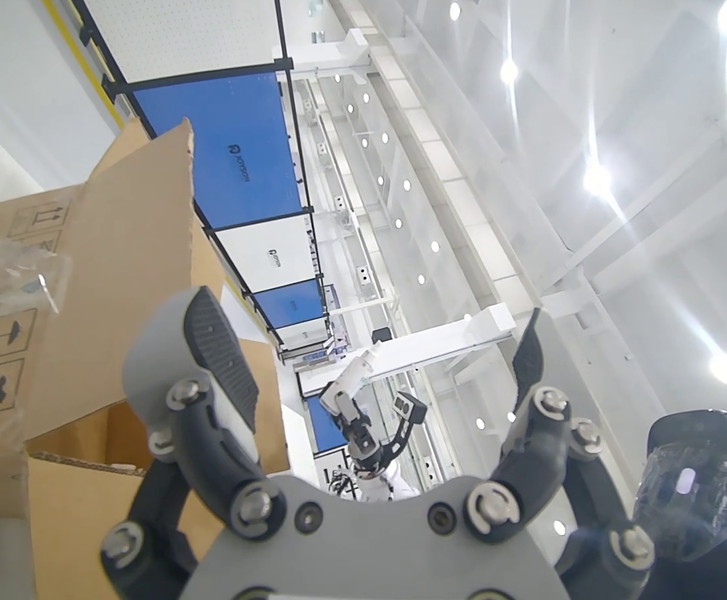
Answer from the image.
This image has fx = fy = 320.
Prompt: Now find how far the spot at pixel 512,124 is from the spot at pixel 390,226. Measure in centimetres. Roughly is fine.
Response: 364 cm

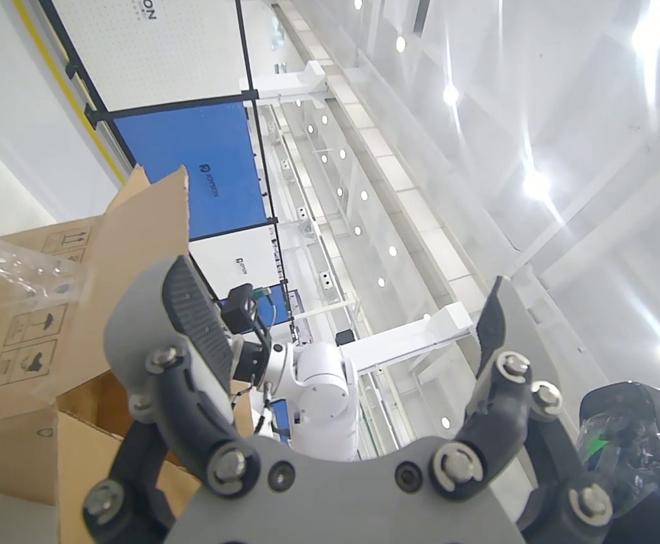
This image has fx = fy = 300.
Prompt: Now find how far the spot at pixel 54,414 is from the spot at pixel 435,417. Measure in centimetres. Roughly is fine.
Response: 723 cm

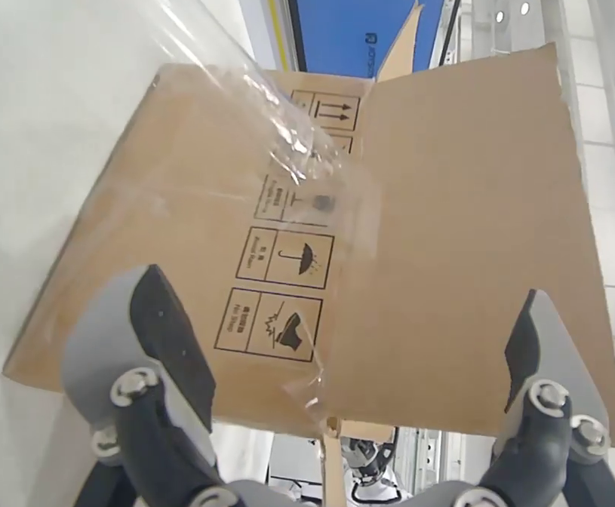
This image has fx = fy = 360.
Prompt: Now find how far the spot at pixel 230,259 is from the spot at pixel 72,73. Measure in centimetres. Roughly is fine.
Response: 14 cm

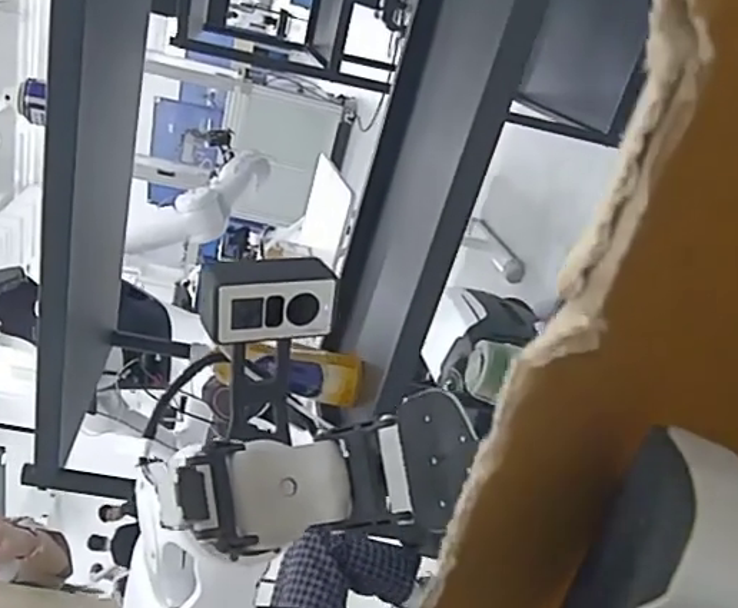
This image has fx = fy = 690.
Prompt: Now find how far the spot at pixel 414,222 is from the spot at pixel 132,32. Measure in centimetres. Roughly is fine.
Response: 33 cm

